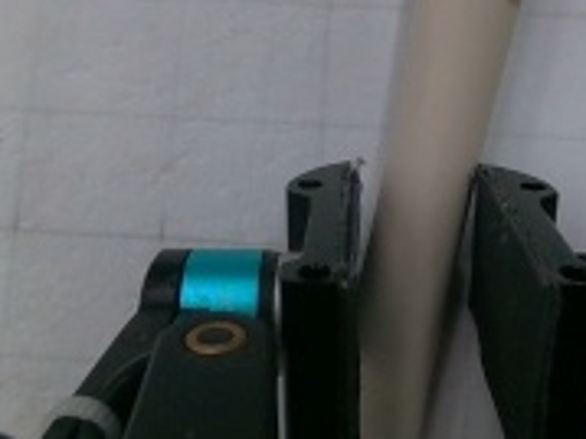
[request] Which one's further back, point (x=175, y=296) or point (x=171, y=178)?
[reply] point (x=171, y=178)
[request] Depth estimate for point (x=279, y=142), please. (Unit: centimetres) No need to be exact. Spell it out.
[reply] eleven centimetres
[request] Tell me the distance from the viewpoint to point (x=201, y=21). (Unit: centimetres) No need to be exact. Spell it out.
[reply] twelve centimetres
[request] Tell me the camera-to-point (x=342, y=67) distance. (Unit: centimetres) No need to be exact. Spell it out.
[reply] eleven centimetres
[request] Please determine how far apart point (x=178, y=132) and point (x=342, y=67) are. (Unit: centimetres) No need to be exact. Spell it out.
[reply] three centimetres
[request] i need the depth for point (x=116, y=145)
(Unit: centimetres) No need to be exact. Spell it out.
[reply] twelve centimetres
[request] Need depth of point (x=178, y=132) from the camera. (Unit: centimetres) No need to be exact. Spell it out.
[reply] twelve centimetres
